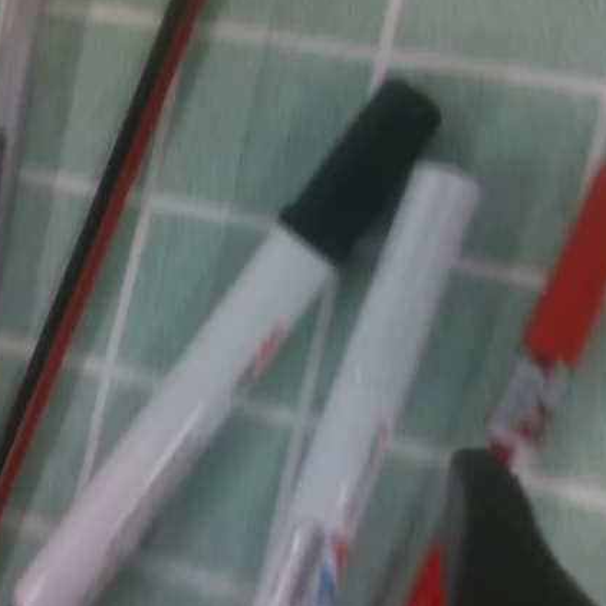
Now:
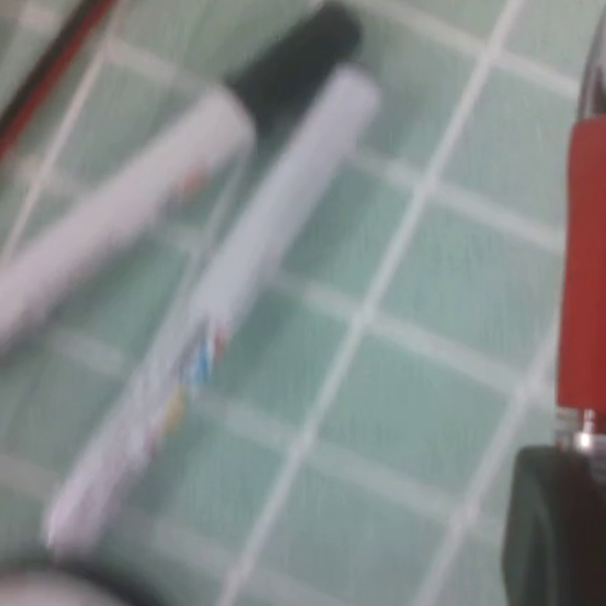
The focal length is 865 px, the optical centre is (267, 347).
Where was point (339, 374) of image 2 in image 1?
hidden
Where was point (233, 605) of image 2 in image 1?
out of view
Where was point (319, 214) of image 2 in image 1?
[440, 352]
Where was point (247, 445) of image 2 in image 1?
out of view
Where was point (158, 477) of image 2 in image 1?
out of view
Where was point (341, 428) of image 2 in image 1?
out of view
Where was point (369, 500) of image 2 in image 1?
out of view
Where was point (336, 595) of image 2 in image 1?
out of view
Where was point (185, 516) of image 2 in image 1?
out of view
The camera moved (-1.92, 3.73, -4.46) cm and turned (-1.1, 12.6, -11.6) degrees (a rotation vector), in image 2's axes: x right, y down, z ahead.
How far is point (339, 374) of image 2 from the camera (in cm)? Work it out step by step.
Match in image 1: hidden, so can't triangulate
Depth by eye ≈ 23.7 cm
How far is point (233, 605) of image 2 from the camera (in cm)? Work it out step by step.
Match in image 1: out of view, so can't triangulate
Depth by eye ≈ 23.8 cm
